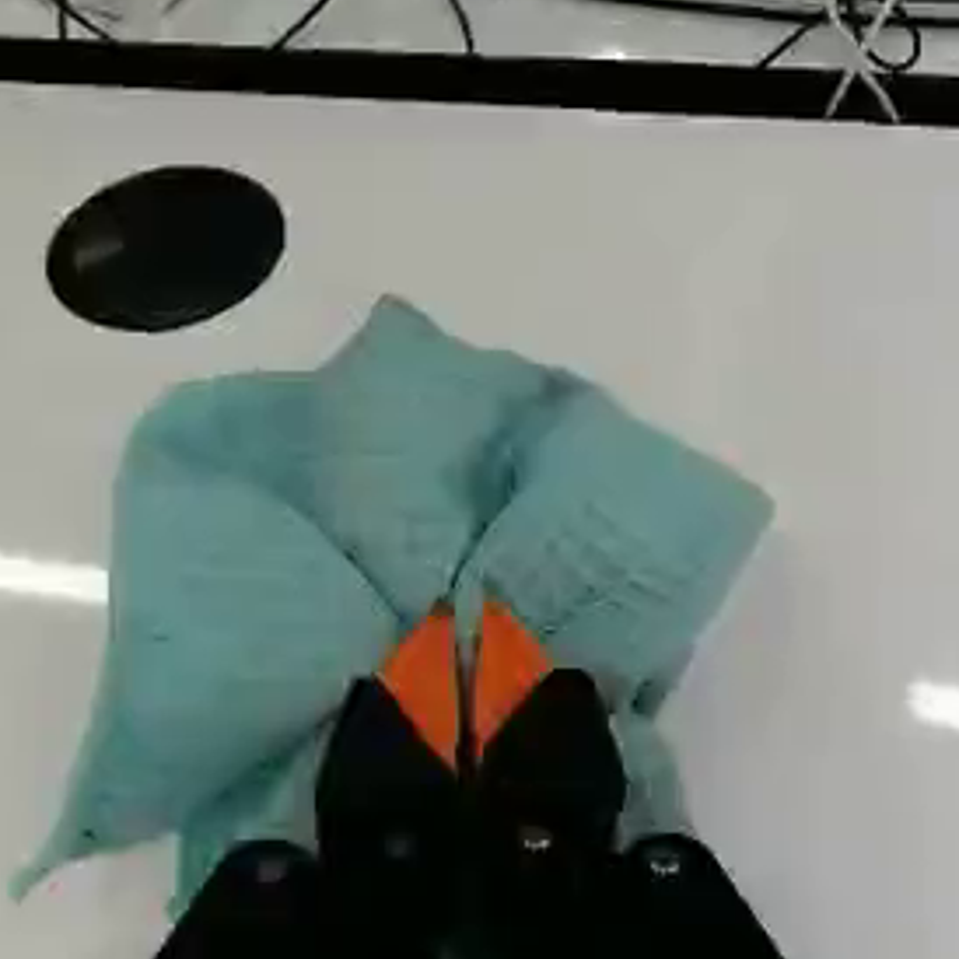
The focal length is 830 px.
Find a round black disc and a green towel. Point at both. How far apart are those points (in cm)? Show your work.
Round black disc: pixel (169, 250), depth ≈ 30.6 cm
Green towel: pixel (250, 579), depth ≈ 20.0 cm
Gap across the image ≈ 12.6 cm
Depth gap = 30.6 - 20.0 = 10.6 cm
Distance = √(gap across the image² + depth gap²) = √(12.6² + 10.6²) = 16.5 cm
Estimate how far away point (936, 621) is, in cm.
22.5
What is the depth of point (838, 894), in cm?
19.1
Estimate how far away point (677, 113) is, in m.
0.339
